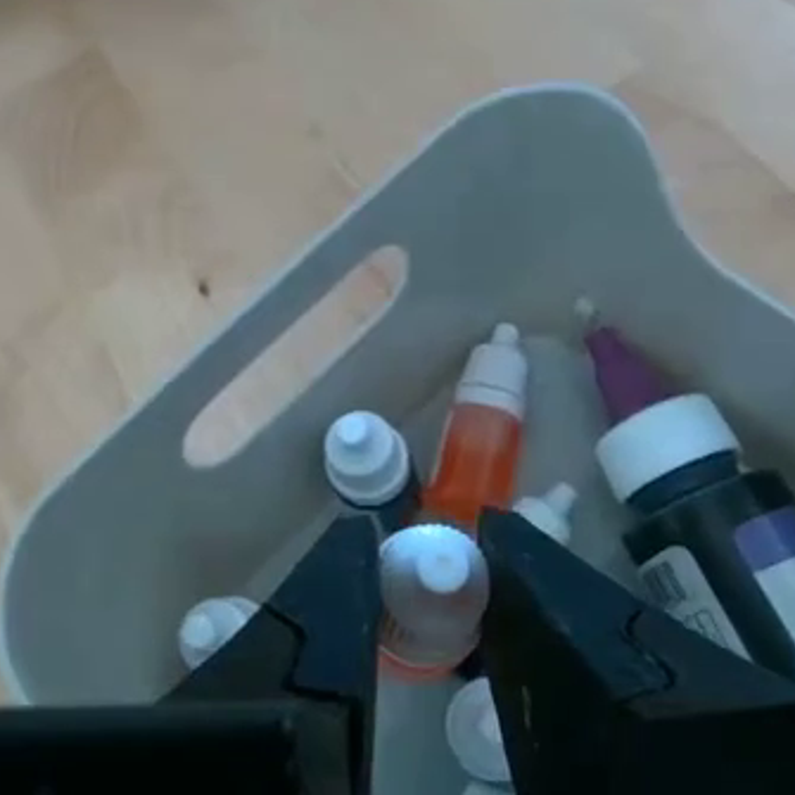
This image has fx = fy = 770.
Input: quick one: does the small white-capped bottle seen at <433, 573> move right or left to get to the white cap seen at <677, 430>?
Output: right
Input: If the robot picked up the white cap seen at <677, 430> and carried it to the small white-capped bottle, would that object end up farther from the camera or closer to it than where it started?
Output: closer
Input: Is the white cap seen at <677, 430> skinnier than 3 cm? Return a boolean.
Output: true
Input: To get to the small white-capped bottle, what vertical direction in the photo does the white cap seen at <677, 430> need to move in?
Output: down
